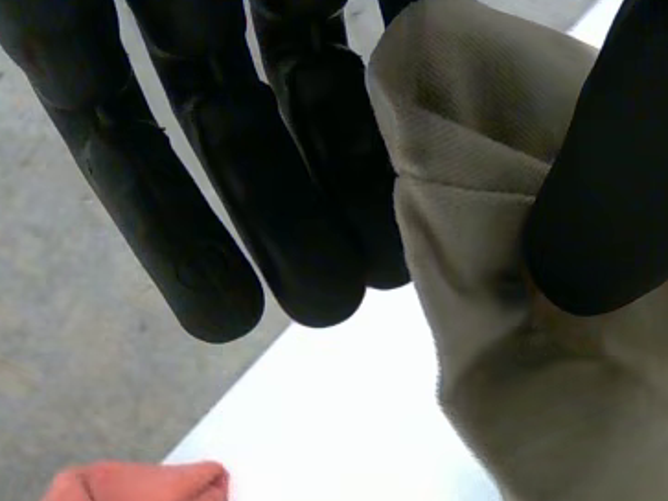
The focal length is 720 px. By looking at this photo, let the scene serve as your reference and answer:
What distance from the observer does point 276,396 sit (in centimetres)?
62.2

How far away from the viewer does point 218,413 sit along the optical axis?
67.6 centimetres

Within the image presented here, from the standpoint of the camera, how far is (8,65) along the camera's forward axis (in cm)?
59.9

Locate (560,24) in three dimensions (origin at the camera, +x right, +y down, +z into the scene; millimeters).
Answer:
(252, -249, 812)

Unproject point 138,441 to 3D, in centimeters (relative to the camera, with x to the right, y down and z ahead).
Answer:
(-18.0, 17.7, 67.1)

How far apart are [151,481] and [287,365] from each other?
0.554ft

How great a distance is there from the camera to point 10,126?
0.60 meters

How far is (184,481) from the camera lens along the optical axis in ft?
1.72

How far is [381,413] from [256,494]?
0.11 meters

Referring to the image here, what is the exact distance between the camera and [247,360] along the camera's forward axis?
27.70 inches

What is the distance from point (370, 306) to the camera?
633mm

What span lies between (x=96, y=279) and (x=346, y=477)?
0.989ft

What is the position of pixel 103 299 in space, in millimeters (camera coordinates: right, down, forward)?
(-198, 44, 645)

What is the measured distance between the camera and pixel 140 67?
0.64m

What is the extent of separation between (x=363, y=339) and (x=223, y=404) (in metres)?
0.17

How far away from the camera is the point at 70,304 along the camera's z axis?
63.5 centimetres
